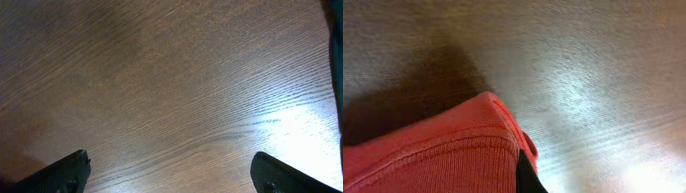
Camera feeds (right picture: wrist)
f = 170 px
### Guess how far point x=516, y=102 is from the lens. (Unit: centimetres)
Approximately 13.8 centimetres.

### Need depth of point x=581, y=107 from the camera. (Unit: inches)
Somewhere near 6.4 inches.

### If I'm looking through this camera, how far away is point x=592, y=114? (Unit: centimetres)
Maybe 17.3 centimetres.

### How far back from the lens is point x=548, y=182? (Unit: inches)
7.7 inches or so.

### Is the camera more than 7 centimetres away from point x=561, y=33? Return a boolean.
True

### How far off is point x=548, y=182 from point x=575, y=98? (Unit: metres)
I'd say 0.105 metres.

